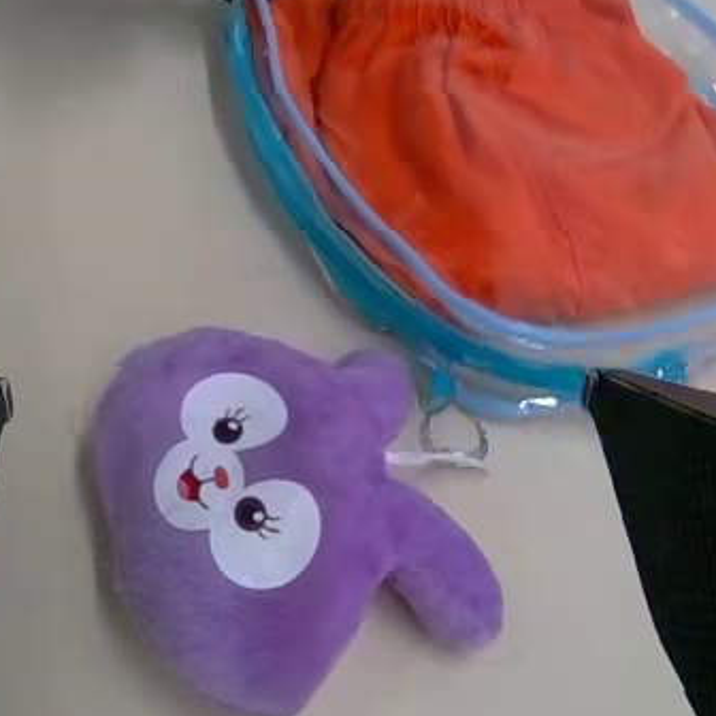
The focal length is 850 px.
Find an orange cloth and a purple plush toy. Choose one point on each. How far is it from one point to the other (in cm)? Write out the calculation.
Orange cloth: at (480, 82), depth ≈ 31.2 cm
Purple plush toy: at (263, 523), depth ≈ 19.3 cm
Gap in the image plane ≈ 15.9 cm
Depth gap = 31.2 - 19.3 = 11.9 cm
Straight-line distance = sqrt(gap in the image plane^2 + depth gap^2) = sqrt(15.9^2 + 11.9^2) = 19.9 cm
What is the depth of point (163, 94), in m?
0.351
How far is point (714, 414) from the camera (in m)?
0.078
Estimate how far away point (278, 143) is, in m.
0.300
